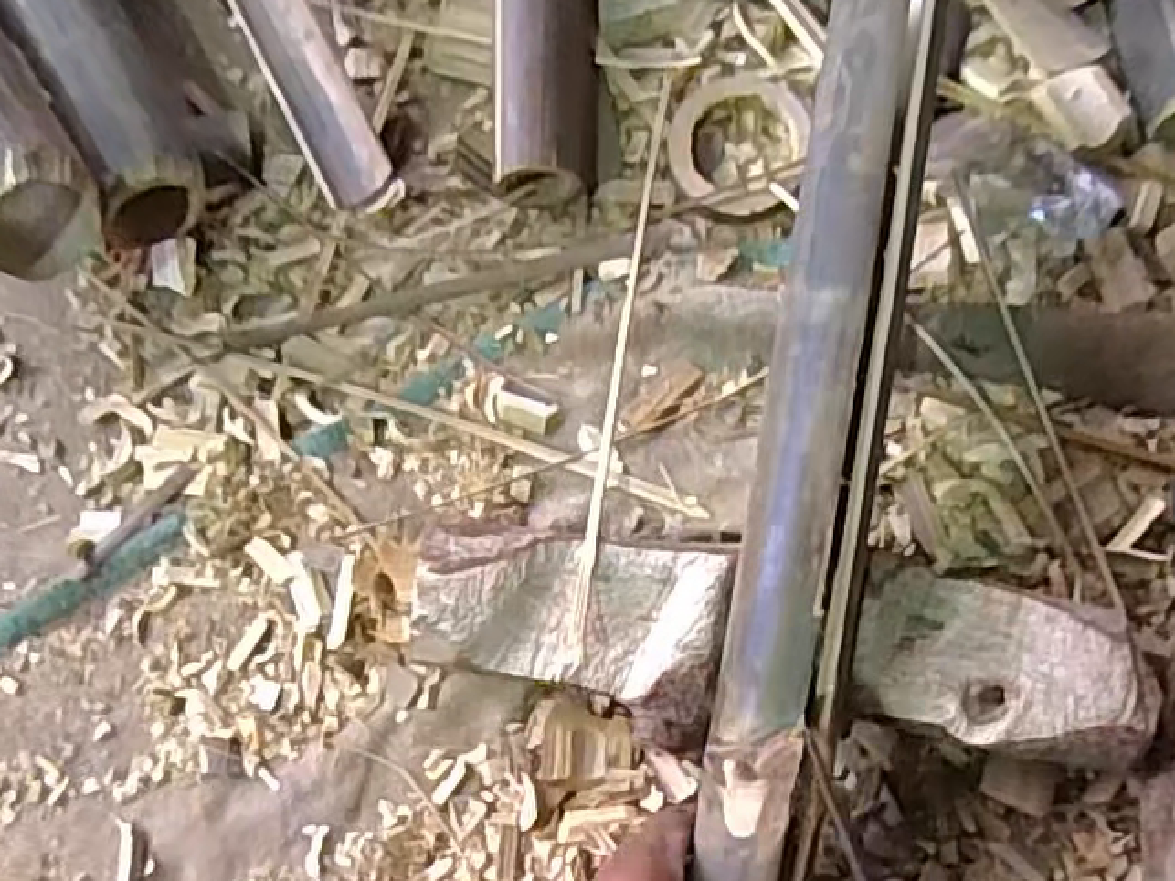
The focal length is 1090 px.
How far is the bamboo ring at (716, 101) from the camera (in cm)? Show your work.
Opposite edges: (738, 72), (738, 219)
True size ≈ 7.6 cm
Size in pixels = 219 - 72 = 147 px
Depth = focal length * true size / size in pixels = 1090 * 7.6 / 147 = 56.4 cm
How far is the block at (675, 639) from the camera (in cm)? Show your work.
Opposite edges: (410, 625), (1160, 691)
True size ≈ 34.5 cm
Size in pixels = sqrt((1160 - 410)^2 + (691 - 625)^2) = 753 px
Depth = focal length * true size / size in pixels = 1090 * 34.5 / 753 = 49.9 cm
